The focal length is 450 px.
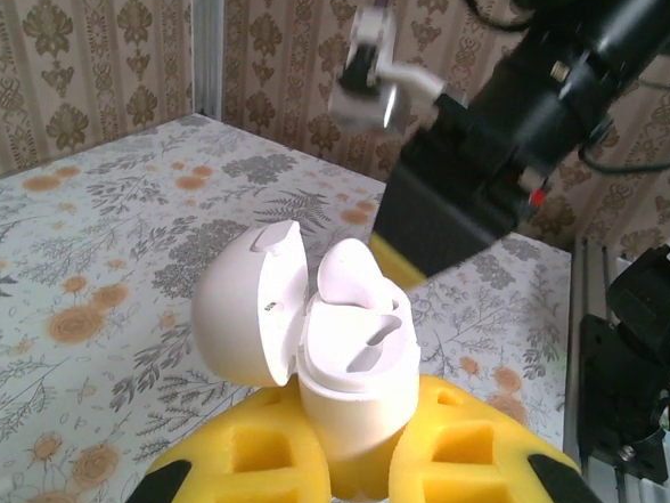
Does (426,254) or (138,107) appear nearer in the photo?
(426,254)

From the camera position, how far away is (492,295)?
541 millimetres

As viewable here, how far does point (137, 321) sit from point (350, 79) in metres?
0.314

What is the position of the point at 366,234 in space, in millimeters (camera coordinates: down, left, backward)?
(-24, -43, -605)

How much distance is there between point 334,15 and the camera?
0.710 m

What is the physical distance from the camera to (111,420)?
1.119 feet

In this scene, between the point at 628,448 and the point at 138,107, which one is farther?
the point at 138,107

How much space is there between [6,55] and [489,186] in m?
0.637

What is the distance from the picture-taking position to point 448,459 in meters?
0.071

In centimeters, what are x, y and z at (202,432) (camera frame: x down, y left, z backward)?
(2.7, 2.0, -6.8)

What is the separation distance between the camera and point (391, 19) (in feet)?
0.740

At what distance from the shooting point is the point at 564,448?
1.253 feet

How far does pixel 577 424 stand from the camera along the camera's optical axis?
0.405 metres

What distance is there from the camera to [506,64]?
8.43 inches

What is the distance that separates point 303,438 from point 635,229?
0.750 metres

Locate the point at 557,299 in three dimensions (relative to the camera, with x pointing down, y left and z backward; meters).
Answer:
(0.061, -0.285, -0.555)

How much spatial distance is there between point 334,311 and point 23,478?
0.329 m

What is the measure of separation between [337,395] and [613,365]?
1.489 ft

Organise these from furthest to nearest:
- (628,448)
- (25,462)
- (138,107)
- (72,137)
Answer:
1. (138,107)
2. (72,137)
3. (628,448)
4. (25,462)

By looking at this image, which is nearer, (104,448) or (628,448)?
(104,448)

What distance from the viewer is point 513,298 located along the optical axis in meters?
0.543

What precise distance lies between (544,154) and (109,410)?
0.350 m

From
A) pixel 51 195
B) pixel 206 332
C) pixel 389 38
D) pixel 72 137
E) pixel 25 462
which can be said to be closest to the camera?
pixel 206 332
